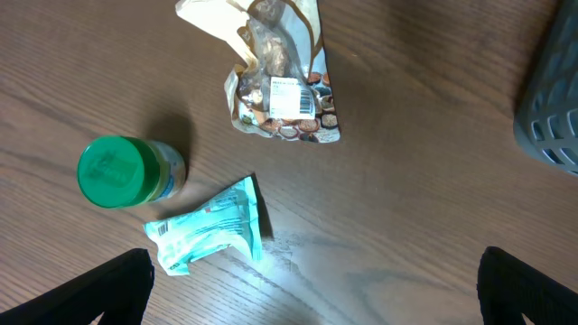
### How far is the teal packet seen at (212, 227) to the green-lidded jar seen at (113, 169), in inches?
It comes to 4.0 in.

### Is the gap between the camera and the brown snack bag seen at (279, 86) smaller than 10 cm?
No

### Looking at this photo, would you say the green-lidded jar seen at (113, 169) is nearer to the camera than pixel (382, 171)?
Yes

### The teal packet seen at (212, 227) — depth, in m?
Roughly 0.286 m.

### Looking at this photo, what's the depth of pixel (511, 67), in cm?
Looks like 30.4 cm.

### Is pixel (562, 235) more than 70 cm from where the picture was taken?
No

